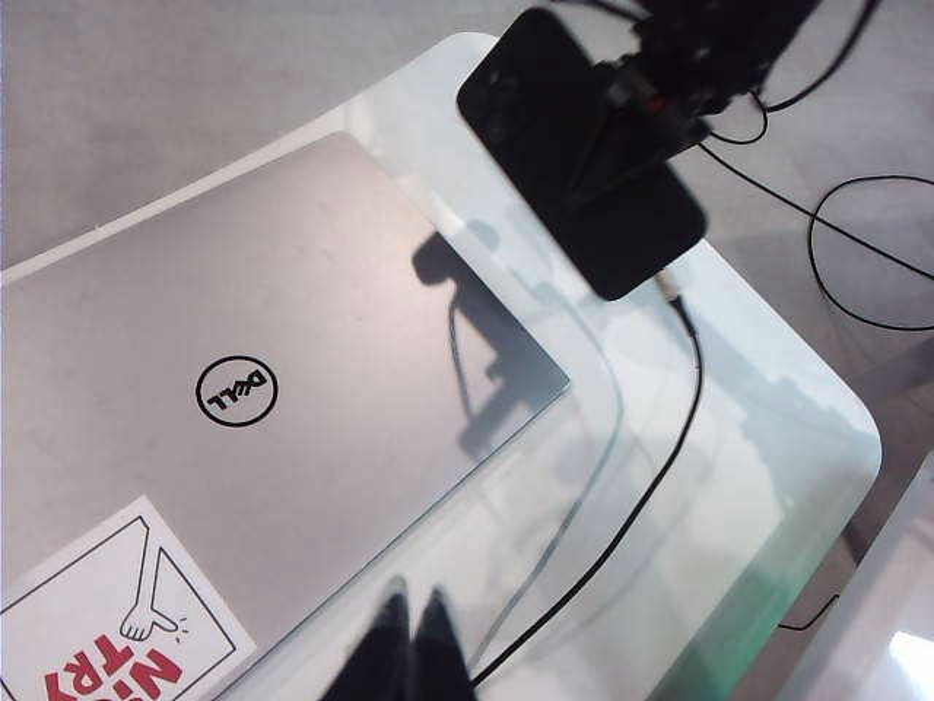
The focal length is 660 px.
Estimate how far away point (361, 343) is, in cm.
38.2
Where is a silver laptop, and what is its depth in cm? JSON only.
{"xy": [278, 361], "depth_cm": 36.4}
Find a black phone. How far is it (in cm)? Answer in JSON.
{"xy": [533, 101], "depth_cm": 39.7}
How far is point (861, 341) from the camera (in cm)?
145.8
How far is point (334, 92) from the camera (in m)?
1.35
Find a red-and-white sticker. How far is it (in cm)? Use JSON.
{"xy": [118, 619], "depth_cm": 29.4}
